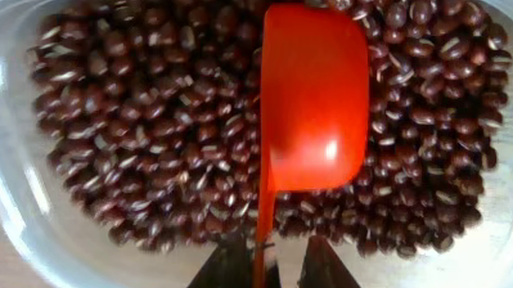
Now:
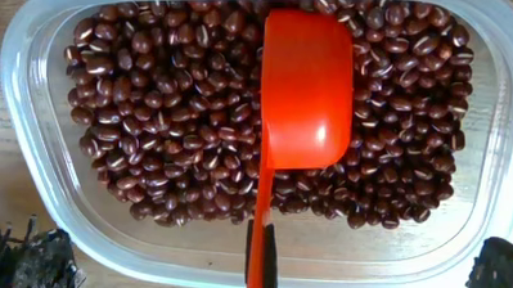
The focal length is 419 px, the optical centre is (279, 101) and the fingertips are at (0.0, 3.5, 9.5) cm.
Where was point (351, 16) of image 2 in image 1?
[368, 13]
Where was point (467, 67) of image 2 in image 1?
[503, 74]
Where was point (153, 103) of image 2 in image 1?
[131, 114]
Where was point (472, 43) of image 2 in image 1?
[511, 44]
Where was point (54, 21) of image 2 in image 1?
[12, 15]
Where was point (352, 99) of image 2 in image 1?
[368, 111]
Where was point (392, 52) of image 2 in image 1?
[414, 55]
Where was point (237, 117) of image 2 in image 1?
[228, 131]
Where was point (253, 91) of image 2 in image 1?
[248, 100]
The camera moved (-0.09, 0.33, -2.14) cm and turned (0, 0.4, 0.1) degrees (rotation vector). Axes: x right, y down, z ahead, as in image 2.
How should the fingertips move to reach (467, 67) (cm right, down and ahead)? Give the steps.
In image 1: (503, 74)
Lens distortion: small
Without the rotation = (503, 74) rotated by (0, -0.4, -0.1) degrees = (499, 74)
Shift in x = 499 - 467 = 32 px
Pixels from centre = 499 - 279 = 220 px
Depth = (focal length * move right - pixels from centre * move ahead) / shift = (419 * (-0.09) - 220 * (-2.14)) / 32 = (-37.71 - (-470.8)) / 32 = 433.09 / 32 = 13.5 cm
Right of the camera = (x - centre x) * depth / focal length = (467 - 279) * 13.5 / 419 = 6.1 cm
Down from the camera = (y - centre y) * depth / focal length = (67 - 101) * 13.5 / 419 = -1.1 cm
From the fingertips = (right, down, depth) - fingertips = (6.1, -1.1, 13.5) - (0.0, 3.5, 9.5) = (6.1, -4.6, 4.0) cm
Would the fingertips close on that exact spot? no
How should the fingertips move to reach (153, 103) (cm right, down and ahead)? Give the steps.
In image 1: (131, 114)
Lens distortion: small
Without the rotation = (131, 114) rotated by (0, -0.4, -0.1) degrees = (128, 114)
Shift in x = 128 - 153 = -25 px
Pixels from centre = 128 - 279 = -151 px
Depth = (focal length * move right - pixels from centre * move ahead) / shift = (419 * (-0.09) - (-151) * (-2.14)) / (-25) = (-37.71 - 323.14) / (-25) = -360.85 / (-25) = 14.4 cm
Right of the camera = (x - centre x) * depth / focal length = (153 - 279) * 14.4 / 419 = -4.3 cm
Down from the camera = (y - centre y) * depth / focal length = (103 - 101) * 14.4 / 419 = 0.1 cm
From the fingertips = (right, down, depth) - fingertips = (-4.3, 0.1, 14.4) - (0.0, 3.5, 9.5) = (-4.3, -3.4, 4.9) cm
Would the fingertips close on that exact spot? no
